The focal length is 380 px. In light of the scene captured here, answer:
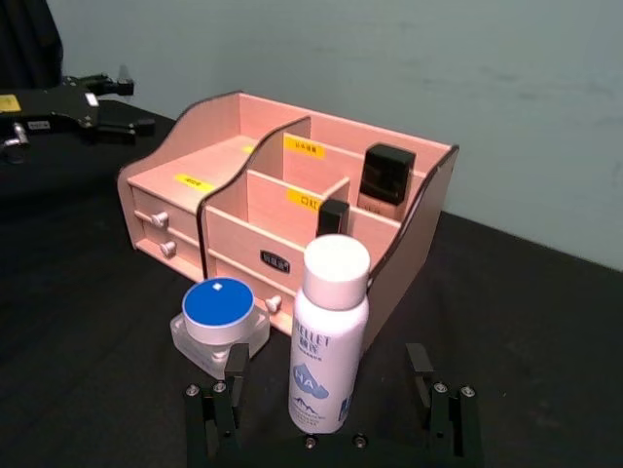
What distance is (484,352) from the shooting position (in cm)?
33.3

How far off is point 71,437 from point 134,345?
7.8cm

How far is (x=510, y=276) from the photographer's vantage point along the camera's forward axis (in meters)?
0.422

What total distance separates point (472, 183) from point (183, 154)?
1.215ft

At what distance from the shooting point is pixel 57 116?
1.278ft

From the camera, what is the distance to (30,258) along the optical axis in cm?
40.1

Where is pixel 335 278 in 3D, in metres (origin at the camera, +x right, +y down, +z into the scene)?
(0.013, 0.022, 0.189)

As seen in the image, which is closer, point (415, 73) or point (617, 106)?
point (617, 106)

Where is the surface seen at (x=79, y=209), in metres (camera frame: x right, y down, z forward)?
(-0.292, -0.032, 0.484)

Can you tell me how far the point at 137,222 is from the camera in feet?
1.355

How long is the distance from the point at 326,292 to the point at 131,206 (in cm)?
29.0

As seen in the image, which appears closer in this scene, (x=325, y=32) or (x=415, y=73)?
(x=415, y=73)

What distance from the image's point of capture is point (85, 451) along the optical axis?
0.249 meters

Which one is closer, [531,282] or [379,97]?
[531,282]

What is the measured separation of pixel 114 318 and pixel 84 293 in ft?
0.161

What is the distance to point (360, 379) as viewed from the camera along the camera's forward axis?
306 millimetres

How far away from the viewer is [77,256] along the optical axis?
1.336 ft

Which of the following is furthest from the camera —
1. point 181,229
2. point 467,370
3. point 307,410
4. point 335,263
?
point 181,229

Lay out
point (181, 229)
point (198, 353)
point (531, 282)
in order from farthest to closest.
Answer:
point (531, 282), point (181, 229), point (198, 353)

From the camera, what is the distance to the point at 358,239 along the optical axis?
329 millimetres

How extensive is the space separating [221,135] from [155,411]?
0.323 m

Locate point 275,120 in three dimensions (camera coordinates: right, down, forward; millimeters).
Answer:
(-40, -137, 462)

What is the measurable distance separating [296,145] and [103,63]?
2.261 ft
